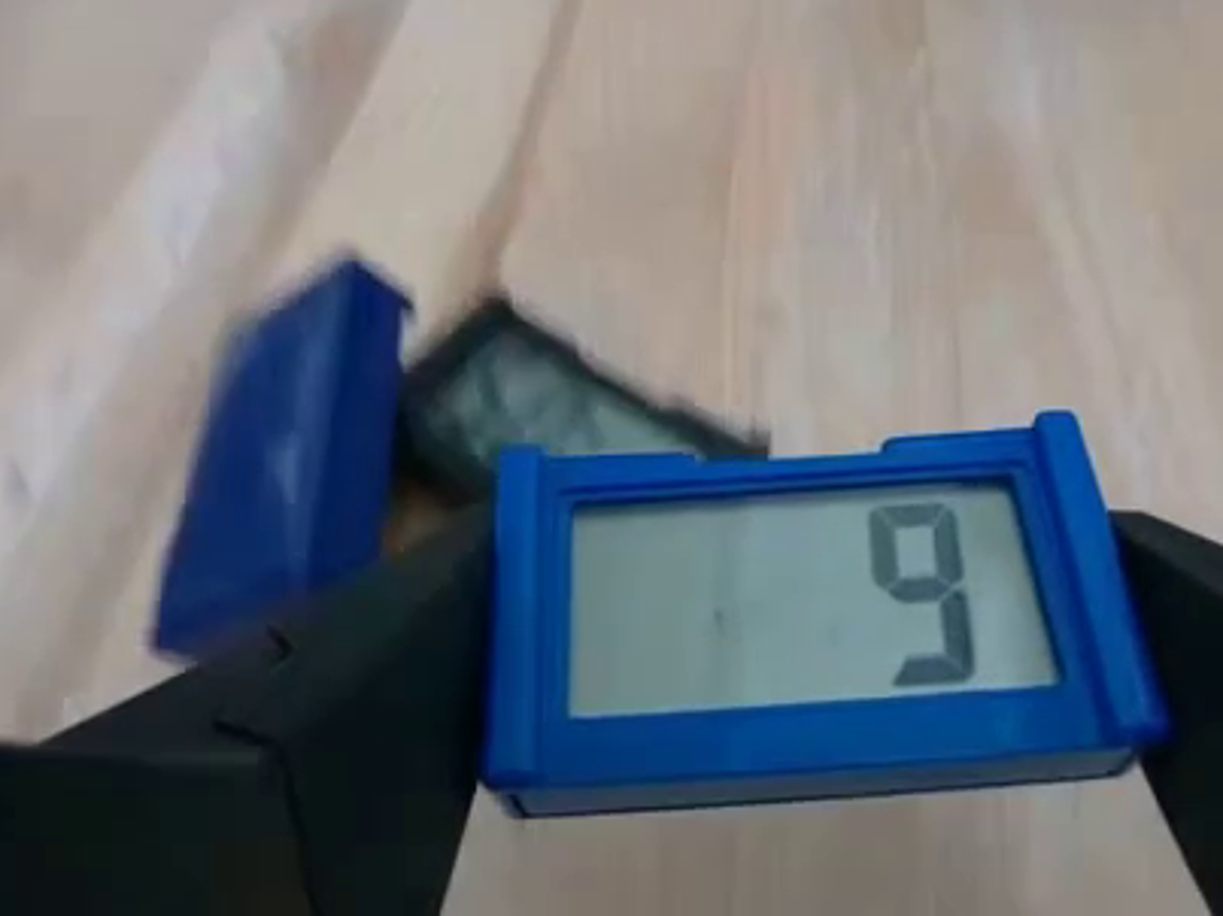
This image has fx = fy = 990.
Input: The blue case at [1069, 729] — real length in cm?
Output: 5.8
Input: Compute the depth of the blue case at [1069, 729] in camera coordinates. In cm, please.
Output: 8.6
Input: Please estimate the real-world length of the small blue digital timer, taking its longest visible dimension. In cm, please.
Output: 5.8
Input: Would a ruler show the blue case at [1069, 729] as wider than 2 cm? Yes or no?
Output: Yes
